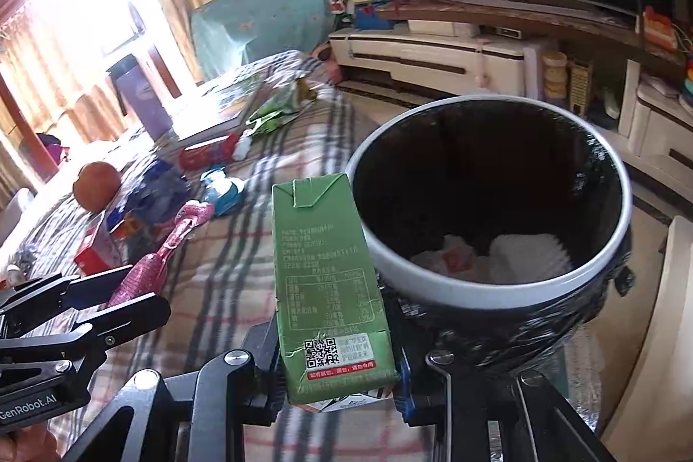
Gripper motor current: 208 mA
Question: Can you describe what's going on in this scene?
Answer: A gripper is holding a green carton next to an open bin, while another gripper on the left holds something pink. Assorted items, including an orange fruit and a purple bottle, are scattered on a checked cloth. Behind them are curtains on one side and pale cabinets with drawers on the other.

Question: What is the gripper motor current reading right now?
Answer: The gripper motor current is 208 mA.

Question: the black liner seen at (504, 333) vs the green rectangular milk carton seen at (329, 277), which is further away
Answer: The black liner.

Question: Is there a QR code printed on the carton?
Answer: Yes, near its lower end.

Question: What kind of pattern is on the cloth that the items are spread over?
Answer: A plaid pattern.

